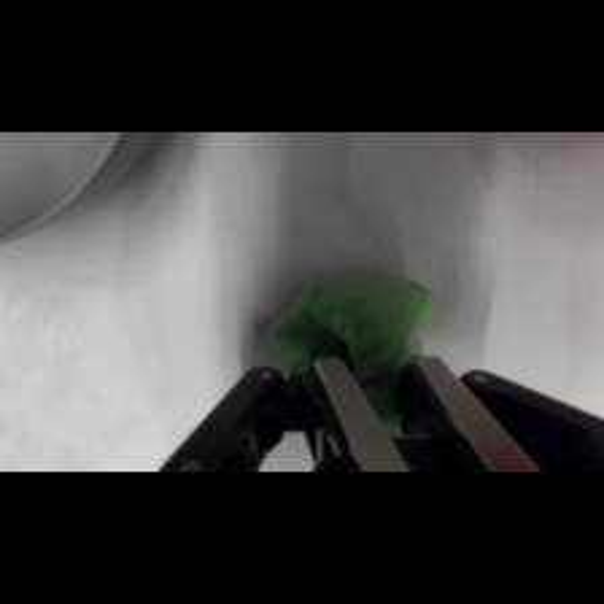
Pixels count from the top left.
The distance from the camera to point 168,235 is 17cm.
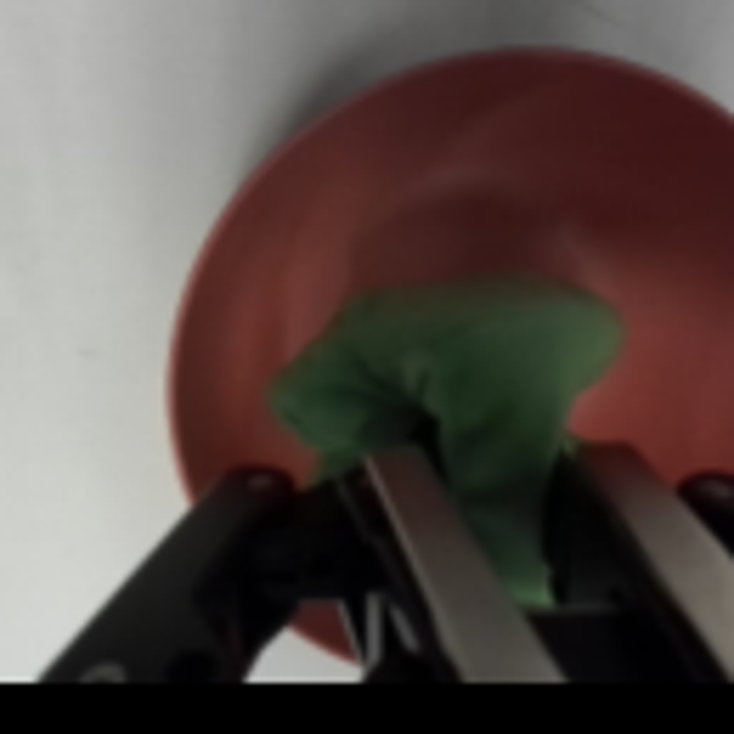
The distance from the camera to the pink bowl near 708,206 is 19cm.
